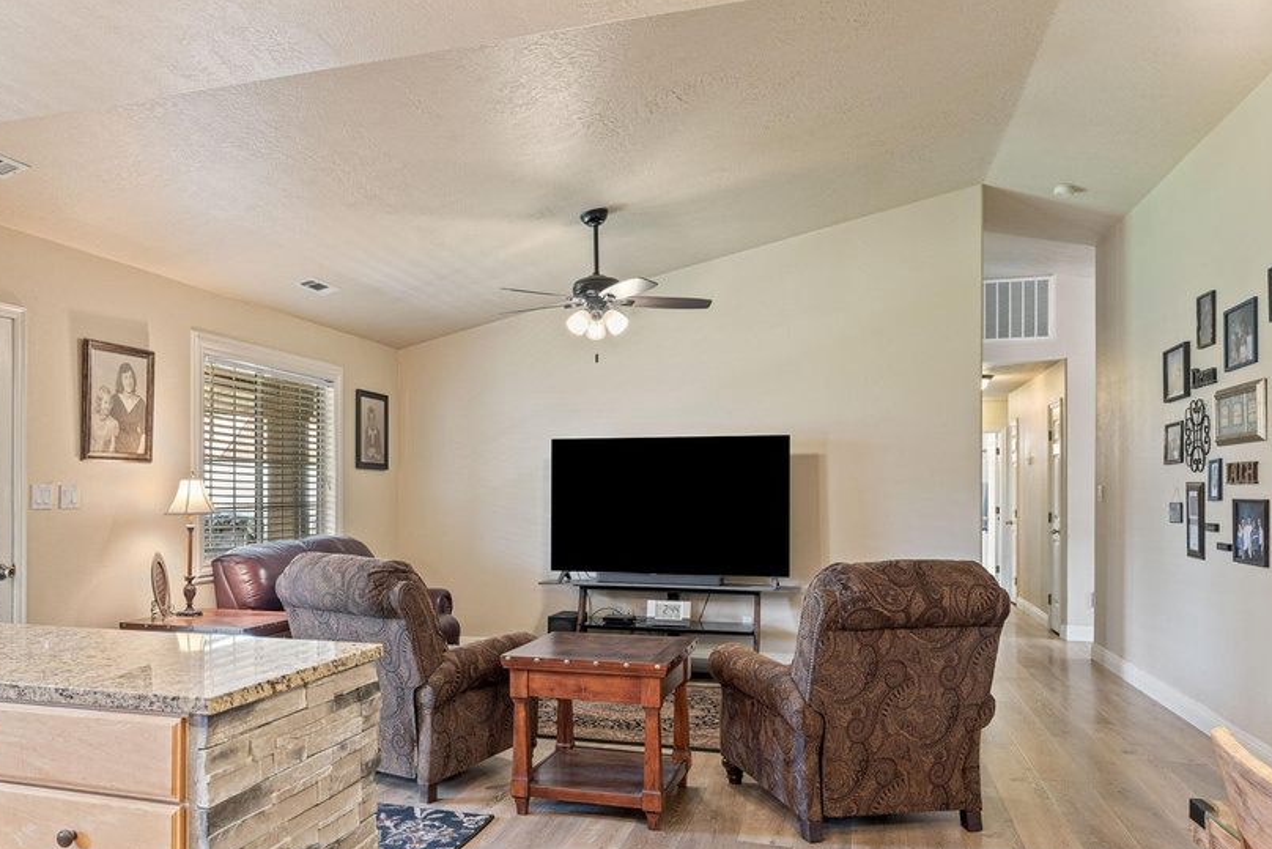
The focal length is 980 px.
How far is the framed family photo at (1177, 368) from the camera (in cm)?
556.0
